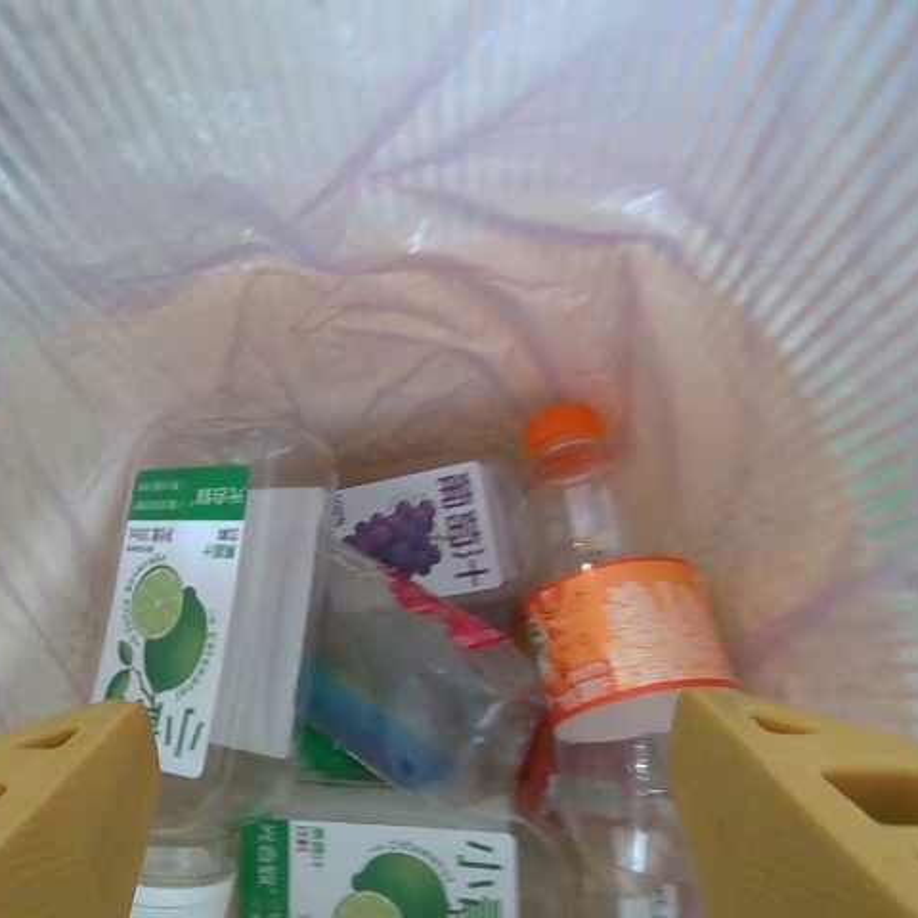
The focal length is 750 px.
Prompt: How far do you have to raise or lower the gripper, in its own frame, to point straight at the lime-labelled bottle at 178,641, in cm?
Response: Shift 7.9 cm down.

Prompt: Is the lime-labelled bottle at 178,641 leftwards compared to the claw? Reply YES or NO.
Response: YES

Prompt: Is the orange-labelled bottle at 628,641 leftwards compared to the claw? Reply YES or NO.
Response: NO

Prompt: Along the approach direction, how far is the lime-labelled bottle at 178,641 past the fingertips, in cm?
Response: Roughly 10.9 cm ahead of the tips.

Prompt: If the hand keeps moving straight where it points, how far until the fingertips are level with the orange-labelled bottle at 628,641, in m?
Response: 0.101 m more.

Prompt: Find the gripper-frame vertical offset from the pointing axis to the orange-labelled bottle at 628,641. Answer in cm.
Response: You'd move 7.1 cm down.

